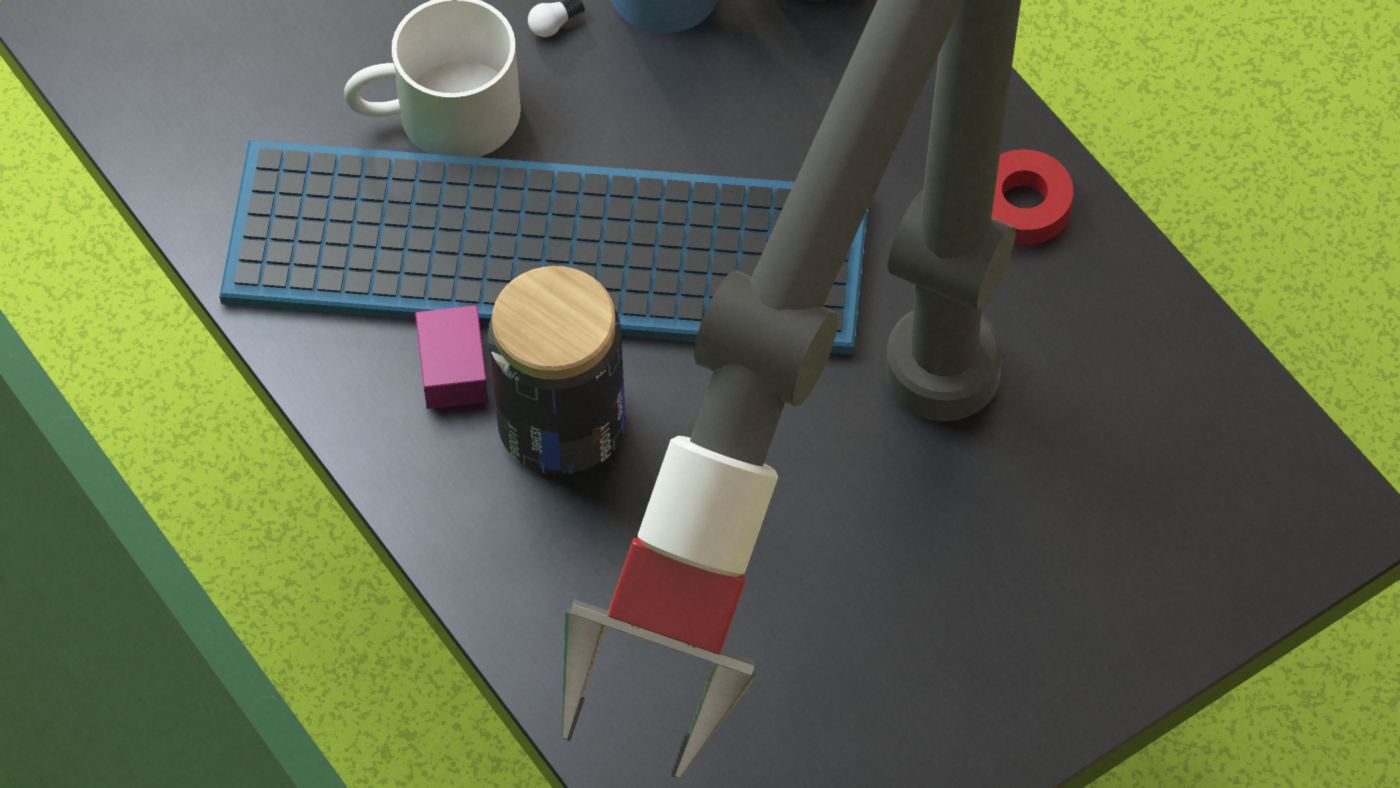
(1) depth from camera for the mug at <449, 79>
Answer in m.
Solution: 2.98
(2) I want the depth gap: how far behind point <796, 389> is the bulb at <553, 16>? Answer in m.
Solution: 0.59
(3) What is the depth value of the block at <451, 357>? Answer in m.
Solution: 2.83
(4) the depth at point <268, 239>? Answer in m.
Solution: 2.90
(5) What distance is there between the mug at <449, 79> and the bulb at <553, 16>? Answer in m.
Solution: 0.09
